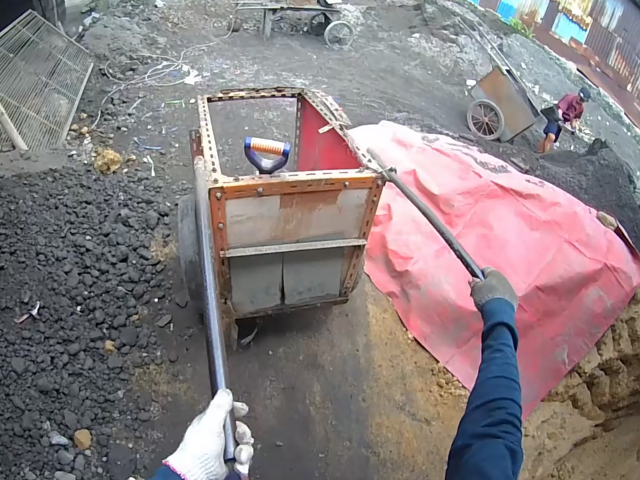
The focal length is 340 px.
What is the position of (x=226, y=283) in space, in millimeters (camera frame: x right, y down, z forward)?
(-307, 144, 1071)

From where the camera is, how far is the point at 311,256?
1.112 meters

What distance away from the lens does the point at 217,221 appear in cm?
88.0

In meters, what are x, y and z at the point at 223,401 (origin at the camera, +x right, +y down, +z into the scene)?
(-0.126, 0.226, 0.416)

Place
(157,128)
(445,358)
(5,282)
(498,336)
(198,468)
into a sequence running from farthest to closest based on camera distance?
(157,128)
(445,358)
(5,282)
(498,336)
(198,468)

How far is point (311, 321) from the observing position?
156.9 cm

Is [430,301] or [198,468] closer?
[198,468]

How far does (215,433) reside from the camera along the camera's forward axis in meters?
0.373

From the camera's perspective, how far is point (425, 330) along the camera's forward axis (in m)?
1.659

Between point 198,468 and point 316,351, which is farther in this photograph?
point 316,351

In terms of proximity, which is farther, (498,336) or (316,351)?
(316,351)

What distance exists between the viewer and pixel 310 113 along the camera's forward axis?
1.456 metres

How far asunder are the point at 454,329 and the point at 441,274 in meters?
0.297

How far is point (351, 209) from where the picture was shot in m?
1.028

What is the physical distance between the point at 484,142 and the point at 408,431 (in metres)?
2.120

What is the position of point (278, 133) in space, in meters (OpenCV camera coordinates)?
(-0.318, -0.872, 2.660)

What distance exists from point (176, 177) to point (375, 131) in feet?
4.809

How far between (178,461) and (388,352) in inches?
55.67

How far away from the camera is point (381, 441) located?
1288 millimetres

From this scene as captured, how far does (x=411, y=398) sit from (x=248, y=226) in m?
1.177

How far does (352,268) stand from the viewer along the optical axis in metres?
1.216

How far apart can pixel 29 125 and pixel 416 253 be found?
291.0cm

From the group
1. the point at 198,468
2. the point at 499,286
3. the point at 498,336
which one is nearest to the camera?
the point at 198,468
